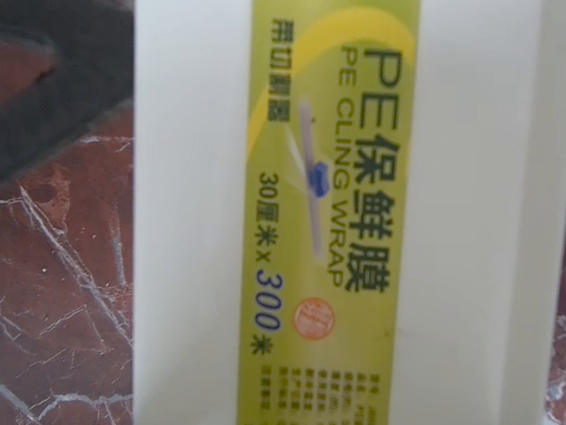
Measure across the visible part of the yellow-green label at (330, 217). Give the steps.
True size ≈ 2.9 cm
Edge pixels: (246, 214), (404, 221)
Size in pixels = √((404 − 246)² + (221 − 214)²) = 158 px
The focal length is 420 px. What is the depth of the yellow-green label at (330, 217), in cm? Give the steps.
Distance from the camera = focal length × true size ÷ size in pixels = 420 × 2.9 ÷ 158 = 7.7 cm
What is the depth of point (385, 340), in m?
0.079
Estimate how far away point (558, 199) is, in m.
0.079
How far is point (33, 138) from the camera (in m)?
0.075
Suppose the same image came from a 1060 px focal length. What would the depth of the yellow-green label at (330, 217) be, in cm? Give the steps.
Distance from the camera = focal length × true size ÷ size in pixels = 1060 × 2.9 ÷ 158 = 19.5 cm
